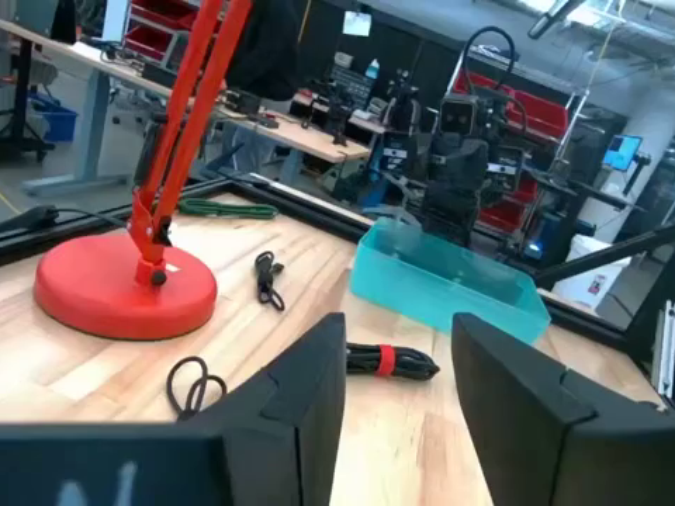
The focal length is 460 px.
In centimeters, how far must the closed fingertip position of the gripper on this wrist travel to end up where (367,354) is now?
32.1

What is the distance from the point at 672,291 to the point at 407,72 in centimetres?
404.1

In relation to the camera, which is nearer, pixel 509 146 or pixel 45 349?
pixel 45 349

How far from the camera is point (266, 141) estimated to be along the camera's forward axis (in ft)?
7.62

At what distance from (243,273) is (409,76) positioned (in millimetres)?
4232

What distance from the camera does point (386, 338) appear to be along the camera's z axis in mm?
503

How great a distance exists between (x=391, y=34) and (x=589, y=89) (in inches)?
73.95

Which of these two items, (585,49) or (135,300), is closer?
(135,300)

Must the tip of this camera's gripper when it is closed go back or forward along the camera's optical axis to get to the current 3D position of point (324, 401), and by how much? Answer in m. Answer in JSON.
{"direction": "back", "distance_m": 0.034}

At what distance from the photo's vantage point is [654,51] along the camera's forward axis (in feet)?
12.35

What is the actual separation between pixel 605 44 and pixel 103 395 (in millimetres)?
4663

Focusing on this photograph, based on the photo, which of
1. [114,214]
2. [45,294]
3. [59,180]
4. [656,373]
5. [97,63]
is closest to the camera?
[45,294]

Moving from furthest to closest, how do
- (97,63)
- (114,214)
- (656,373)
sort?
(97,63), (656,373), (114,214)

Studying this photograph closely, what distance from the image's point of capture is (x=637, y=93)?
388.9 cm

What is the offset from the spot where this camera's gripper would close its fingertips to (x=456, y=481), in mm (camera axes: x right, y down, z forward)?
(74, 153, 228)

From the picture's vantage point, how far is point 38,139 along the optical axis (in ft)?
9.66

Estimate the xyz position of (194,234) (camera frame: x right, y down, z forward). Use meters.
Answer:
(-0.182, -0.024, 0.593)

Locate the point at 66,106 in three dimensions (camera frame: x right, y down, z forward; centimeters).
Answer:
(-190.1, -103.4, 329.4)

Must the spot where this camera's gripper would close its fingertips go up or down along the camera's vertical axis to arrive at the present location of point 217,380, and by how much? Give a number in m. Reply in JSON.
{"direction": "down", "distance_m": 0.078}

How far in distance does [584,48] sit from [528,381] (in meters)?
4.73

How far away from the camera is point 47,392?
0.30 metres

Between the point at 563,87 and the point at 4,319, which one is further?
the point at 563,87

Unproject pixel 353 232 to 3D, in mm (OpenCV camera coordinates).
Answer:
(29, -34, 779)

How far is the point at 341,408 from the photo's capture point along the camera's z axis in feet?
0.31

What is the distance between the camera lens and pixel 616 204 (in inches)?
157.02

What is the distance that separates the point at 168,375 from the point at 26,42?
9.846 ft

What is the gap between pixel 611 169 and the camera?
4.02 metres
